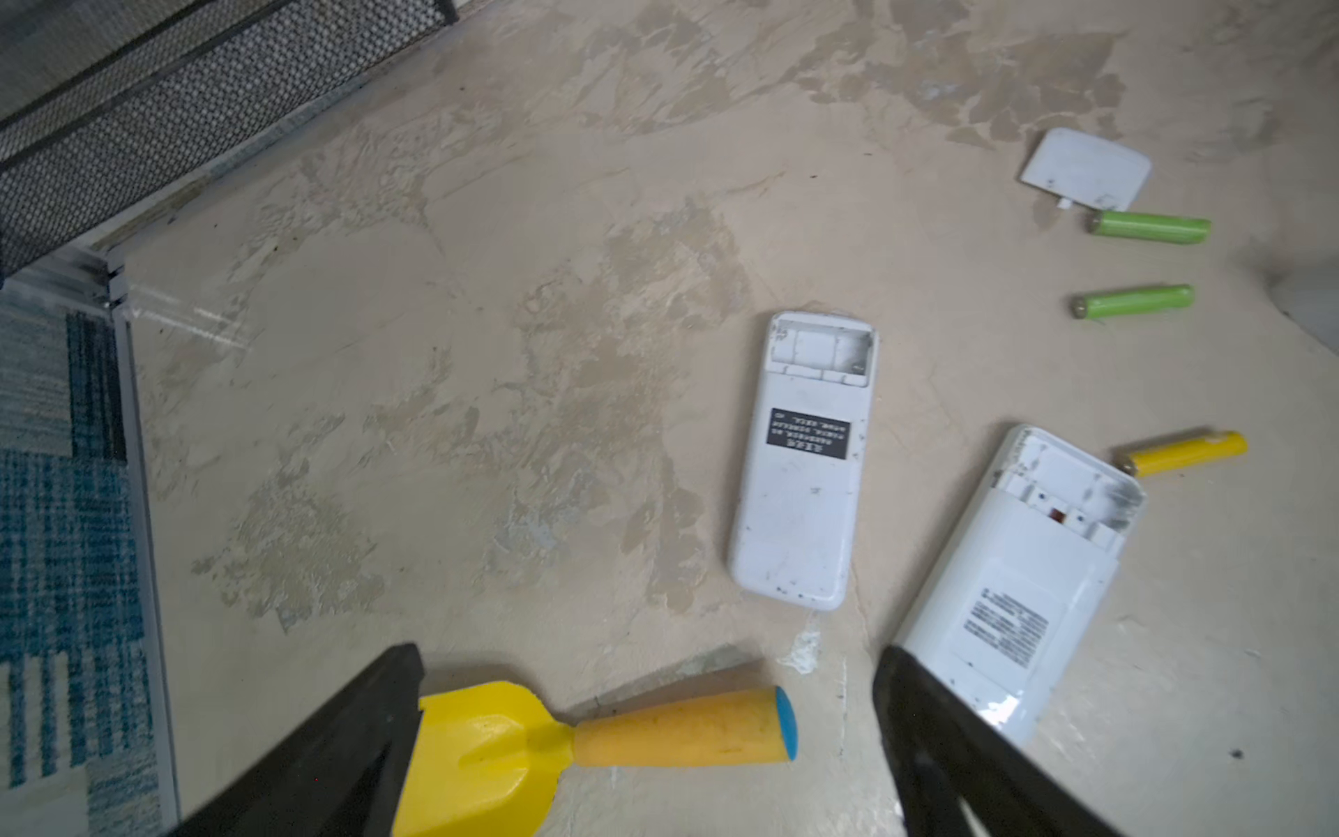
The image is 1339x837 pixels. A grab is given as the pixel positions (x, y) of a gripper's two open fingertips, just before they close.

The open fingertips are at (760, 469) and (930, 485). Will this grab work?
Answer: No

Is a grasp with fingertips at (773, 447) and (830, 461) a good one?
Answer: No

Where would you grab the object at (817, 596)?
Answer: [[727, 437], [881, 469]]

